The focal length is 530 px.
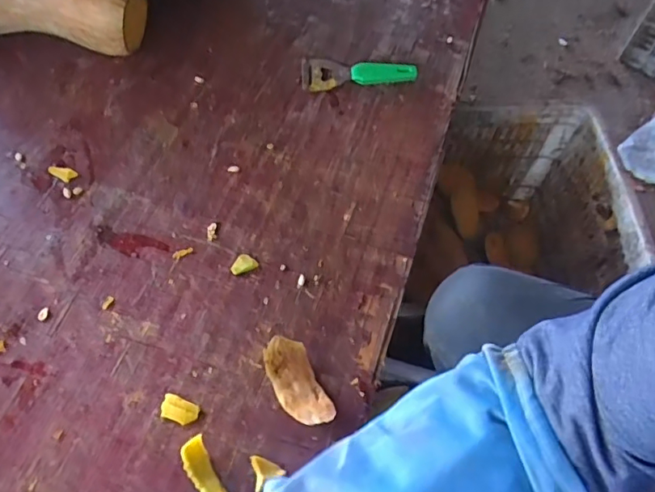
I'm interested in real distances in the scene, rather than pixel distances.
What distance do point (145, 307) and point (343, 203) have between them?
0.23m

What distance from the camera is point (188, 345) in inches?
19.87

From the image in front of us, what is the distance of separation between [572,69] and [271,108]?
935mm

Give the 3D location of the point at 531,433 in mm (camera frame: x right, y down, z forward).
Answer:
(115, 106, 299)

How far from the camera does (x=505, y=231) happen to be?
34.91 inches

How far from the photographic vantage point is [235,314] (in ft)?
1.72

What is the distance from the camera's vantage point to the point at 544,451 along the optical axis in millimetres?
297

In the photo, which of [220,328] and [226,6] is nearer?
[220,328]

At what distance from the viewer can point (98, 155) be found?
0.60m

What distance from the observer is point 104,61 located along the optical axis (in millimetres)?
663

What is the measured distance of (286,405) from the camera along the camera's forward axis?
0.48 meters

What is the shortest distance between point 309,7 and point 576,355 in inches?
24.59

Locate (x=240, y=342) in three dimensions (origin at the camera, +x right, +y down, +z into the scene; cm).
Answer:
(-8.4, 9.3, 51.1)

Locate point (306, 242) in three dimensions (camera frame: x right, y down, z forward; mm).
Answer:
(-23, -4, 569)

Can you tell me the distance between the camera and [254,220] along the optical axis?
57.9 centimetres

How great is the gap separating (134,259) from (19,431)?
0.18m

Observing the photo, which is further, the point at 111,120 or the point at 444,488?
the point at 111,120

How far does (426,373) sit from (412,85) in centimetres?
36.6

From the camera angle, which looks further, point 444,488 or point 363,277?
point 363,277

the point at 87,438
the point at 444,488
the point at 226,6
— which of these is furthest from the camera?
the point at 226,6

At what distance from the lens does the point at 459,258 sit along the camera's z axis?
31.72 inches

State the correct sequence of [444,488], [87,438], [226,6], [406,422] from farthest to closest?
[226,6], [87,438], [406,422], [444,488]

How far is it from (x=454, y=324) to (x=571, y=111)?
493mm
